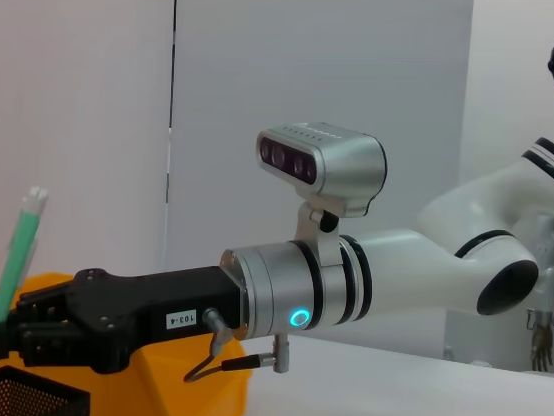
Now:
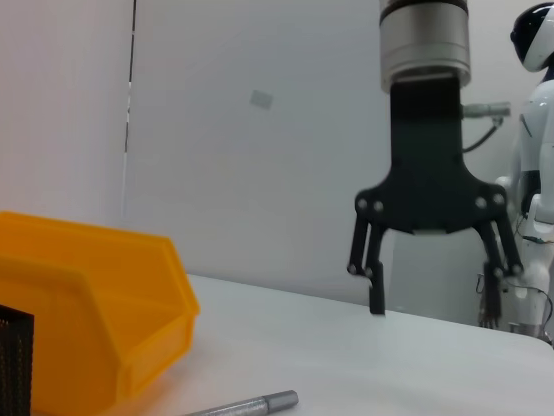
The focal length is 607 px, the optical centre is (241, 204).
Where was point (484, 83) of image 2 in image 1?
[522, 113]
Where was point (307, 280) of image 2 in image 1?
[358, 330]
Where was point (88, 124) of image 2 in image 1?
[130, 179]
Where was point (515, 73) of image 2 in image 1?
out of view
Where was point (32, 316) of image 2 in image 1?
[88, 394]
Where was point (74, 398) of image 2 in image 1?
out of view
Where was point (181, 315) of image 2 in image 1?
[235, 379]
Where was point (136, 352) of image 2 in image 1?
out of view
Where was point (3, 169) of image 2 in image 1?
[50, 230]
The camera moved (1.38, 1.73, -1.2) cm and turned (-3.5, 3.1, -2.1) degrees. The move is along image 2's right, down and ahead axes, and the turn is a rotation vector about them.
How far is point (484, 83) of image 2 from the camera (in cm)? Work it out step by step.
In image 1: (522, 113)
Lens distortion: small
Without the rotation = (522, 113) rotated by (3.5, -3.1, 2.1) degrees = (489, 87)
Shift in x = 489 - 484 = 5 px, too small to triangulate
Estimated depth ≈ 242.0 cm
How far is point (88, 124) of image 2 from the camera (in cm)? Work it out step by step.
In image 1: (130, 179)
Lens distortion: small
Without the rotation = (130, 179) rotated by (3.5, -3.1, 2.1) degrees = (97, 136)
Shift in y = 136 - 124 = 12 px
Pixels from centre = 136 - 204 = -68 px
Depth = (focal length × move down - pixels from centre × move ahead) / shift = (607 × 1.73 - (-68) × (-1.2)) / 12 = (1050.11 - 81.6) / 12 = 968.51 / 12 = 80.7 cm
